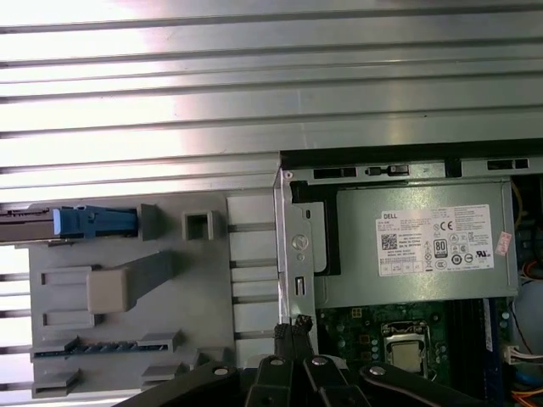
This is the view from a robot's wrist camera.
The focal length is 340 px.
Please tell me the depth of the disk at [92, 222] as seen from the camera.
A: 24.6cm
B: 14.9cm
A
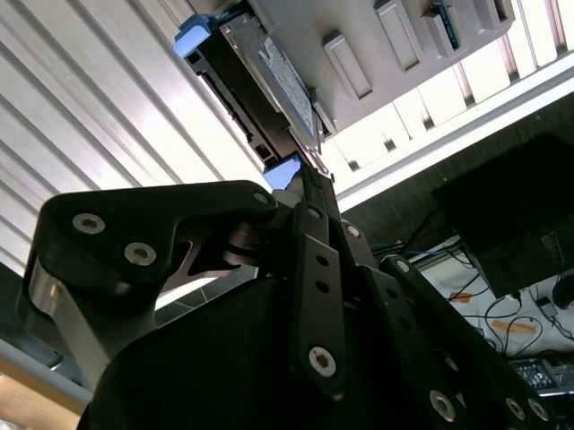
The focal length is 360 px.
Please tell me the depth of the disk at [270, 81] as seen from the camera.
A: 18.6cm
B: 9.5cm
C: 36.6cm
A
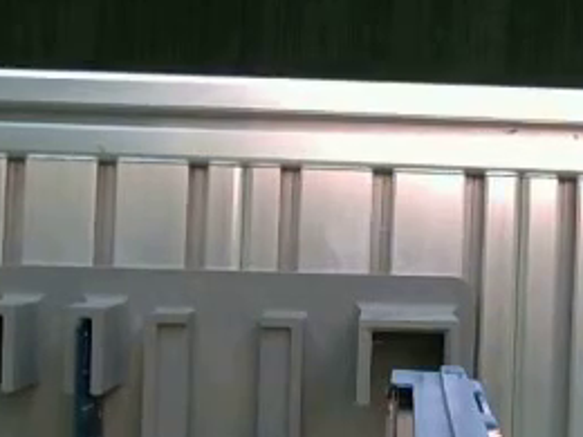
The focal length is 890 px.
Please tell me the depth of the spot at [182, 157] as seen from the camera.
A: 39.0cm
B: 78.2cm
A
